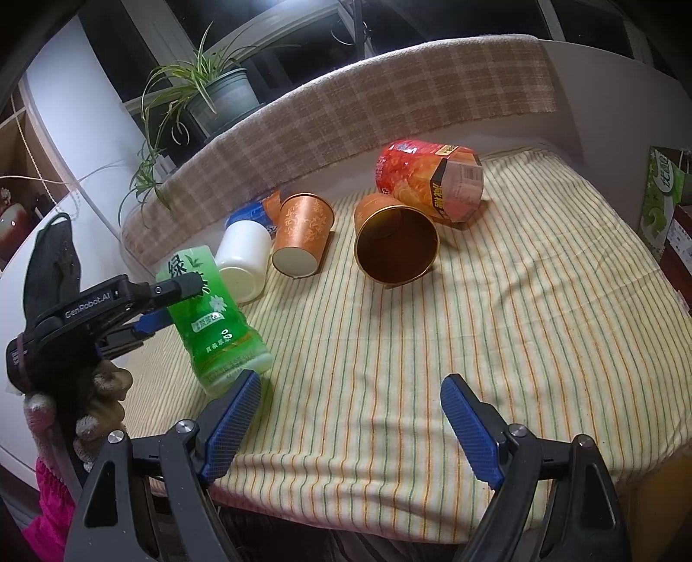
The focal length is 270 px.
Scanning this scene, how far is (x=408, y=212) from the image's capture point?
21.4 centimetres

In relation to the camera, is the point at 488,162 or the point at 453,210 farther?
the point at 488,162

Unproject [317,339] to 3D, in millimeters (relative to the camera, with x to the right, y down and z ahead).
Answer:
(-28, 36, 241)

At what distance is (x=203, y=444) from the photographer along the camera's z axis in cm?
6.3

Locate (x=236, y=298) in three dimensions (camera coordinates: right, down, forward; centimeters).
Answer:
(-14.2, -0.2, 32.0)

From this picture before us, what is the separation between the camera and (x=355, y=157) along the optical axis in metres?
0.363

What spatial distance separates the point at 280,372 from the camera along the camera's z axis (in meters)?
0.234

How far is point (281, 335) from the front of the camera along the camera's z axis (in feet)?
0.869

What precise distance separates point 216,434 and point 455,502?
0.133 meters

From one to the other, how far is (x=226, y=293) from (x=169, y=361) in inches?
9.61

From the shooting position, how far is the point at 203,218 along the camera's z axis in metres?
0.457

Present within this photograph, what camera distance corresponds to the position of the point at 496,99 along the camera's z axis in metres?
0.255

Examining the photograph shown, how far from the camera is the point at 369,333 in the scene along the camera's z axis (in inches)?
8.70

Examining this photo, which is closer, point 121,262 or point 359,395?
point 359,395

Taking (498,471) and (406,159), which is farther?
(406,159)

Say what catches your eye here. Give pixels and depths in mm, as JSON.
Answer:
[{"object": "potted plant", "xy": [203, 95], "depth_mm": 298}, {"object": "checked padded ledge", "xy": [389, 103], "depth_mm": 292}, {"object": "striped tablecloth", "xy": [519, 324], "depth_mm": 162}]

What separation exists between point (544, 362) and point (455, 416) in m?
0.098

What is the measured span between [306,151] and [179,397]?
15.40 inches
